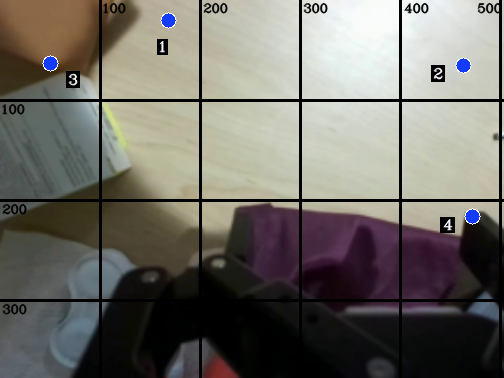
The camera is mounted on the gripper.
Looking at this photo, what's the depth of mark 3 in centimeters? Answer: ~18.4 cm
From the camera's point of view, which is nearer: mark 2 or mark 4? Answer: mark 4
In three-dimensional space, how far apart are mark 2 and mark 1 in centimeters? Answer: ~17.2 cm
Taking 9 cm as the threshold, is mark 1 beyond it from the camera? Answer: yep
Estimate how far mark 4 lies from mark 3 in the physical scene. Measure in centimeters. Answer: ~19.4 cm
